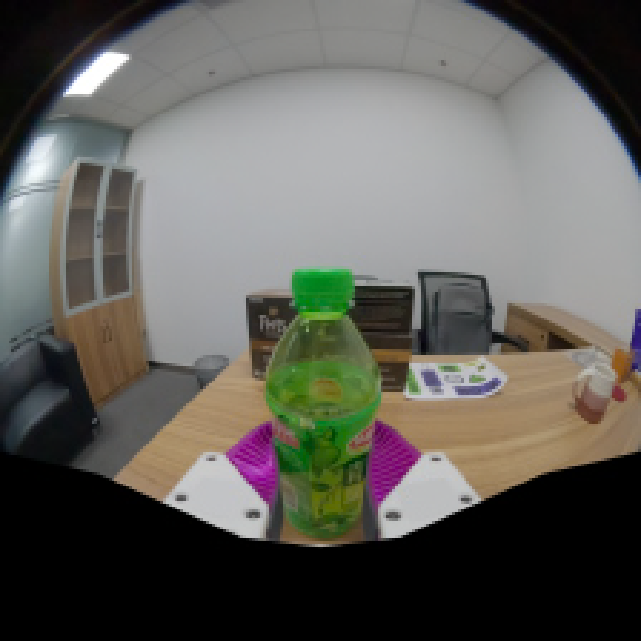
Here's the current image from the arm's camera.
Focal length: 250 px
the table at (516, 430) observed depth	0.23 m
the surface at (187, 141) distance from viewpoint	1.42 m
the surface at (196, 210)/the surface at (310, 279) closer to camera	the surface at (310, 279)
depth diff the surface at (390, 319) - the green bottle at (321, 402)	0.26 m
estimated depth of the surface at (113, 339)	1.47 m
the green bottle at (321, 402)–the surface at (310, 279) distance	0.04 m
